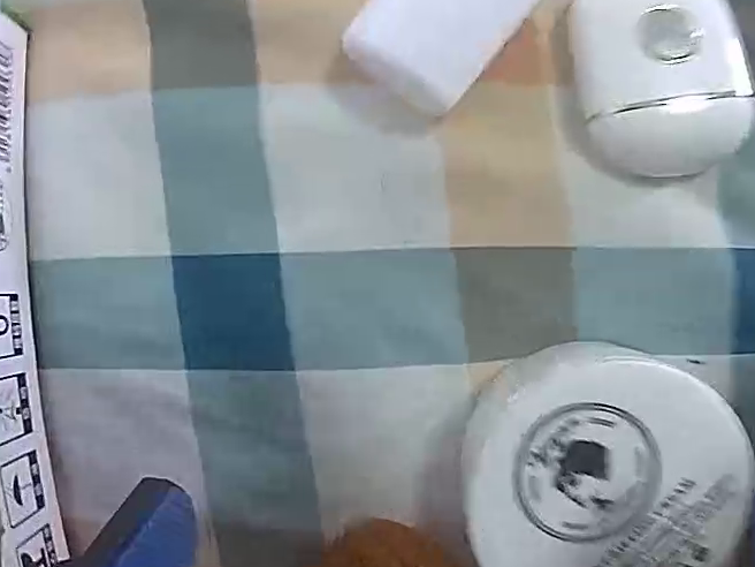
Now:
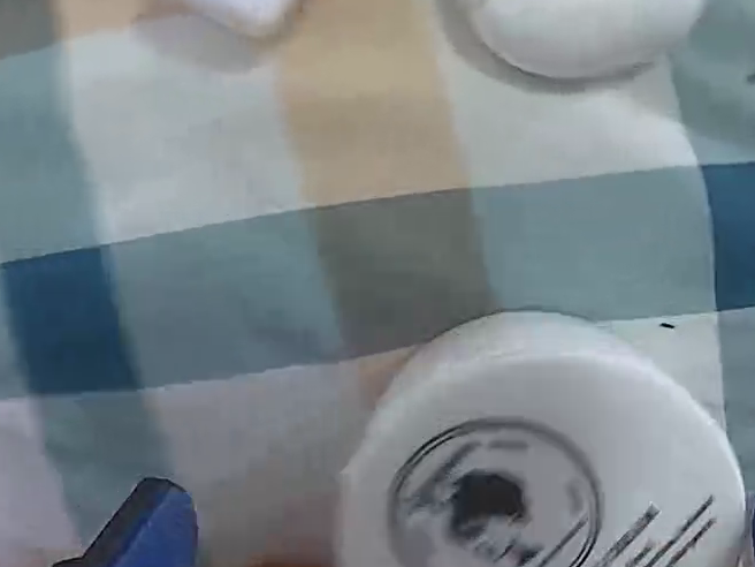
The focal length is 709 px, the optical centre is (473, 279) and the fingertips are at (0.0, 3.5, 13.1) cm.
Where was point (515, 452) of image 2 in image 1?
[606, 428]
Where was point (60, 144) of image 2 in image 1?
[249, 169]
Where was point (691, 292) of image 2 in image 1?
[714, 338]
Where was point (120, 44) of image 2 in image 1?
[310, 98]
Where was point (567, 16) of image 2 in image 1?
[653, 134]
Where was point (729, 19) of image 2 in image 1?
out of view
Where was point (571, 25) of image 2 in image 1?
[655, 140]
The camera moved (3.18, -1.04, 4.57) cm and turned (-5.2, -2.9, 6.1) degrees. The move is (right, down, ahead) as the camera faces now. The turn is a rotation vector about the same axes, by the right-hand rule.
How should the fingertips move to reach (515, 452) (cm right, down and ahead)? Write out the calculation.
Match in image 1: (606, 428)
Lens distortion: small
With the camera's turn undone = (606, 428) rotated by (5.2, 2.9, -6.1) degrees = (653, 347)
Shift in x = 653 − 515 = 138 px
Pixels from centre = 653 − 473 = 180 px
Depth = (focal length × move right − pixels from centre × move ahead) / shift = (709 × 3.18 − 180 × 4.57) / 138 = (2254.62 − 822.6) / 138 = 1432.02 / 138 = 10.4 cm
Right of the camera = (x − centre x) × depth / focal length = (515 − 473) × 10.4 / 709 = 0.6 cm
Down from the camera = (y − centre y) × depth / focal length = (452 − 279) × 10.4 / 709 = 2.5 cm
From the fingertips = (right, down, depth) − fingertips = (0.6, 2.5, 10.4) − (0.0, 3.5, 13.1) = (0.6, -1.0, -2.7) cm
Would the fingertips close on that exact spot? maybe
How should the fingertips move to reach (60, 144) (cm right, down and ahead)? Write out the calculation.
Match in image 1: (249, 169)
Lens distortion: too large to triangulate
Estimated depth ≈ 12.2 cm
Right of the camera ≈ -8.2 cm
Down from the camera ≈ -2.7 cm
From the fingertips = (right, down, depth) − fingertips = (-8.2, -2.7, 12.2) − (0.0, 3.5, 13.1) = (-8.2, -6.2, -0.9) cm
Would the fingertips close on that exact spot? no
